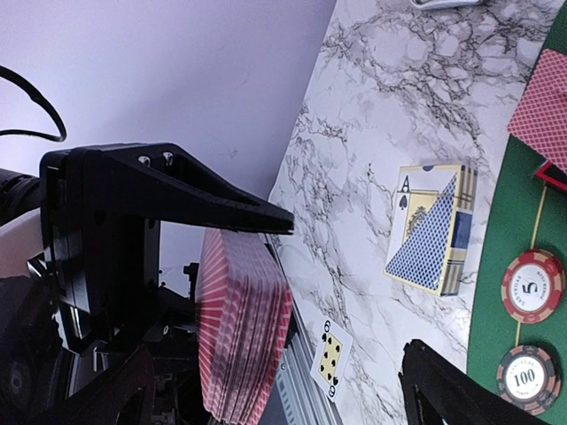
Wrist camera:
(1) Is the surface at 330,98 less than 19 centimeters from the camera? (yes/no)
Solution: No.
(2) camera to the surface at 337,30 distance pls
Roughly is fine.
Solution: Estimated at 41 centimeters.
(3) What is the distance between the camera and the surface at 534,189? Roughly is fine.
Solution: Depth: 14 centimeters.
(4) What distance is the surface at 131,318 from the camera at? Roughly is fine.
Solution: Looks like 14 centimeters.
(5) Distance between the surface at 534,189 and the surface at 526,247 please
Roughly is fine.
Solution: I get 3 centimeters.
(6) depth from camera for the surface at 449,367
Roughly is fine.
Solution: About 7 centimeters from the camera.
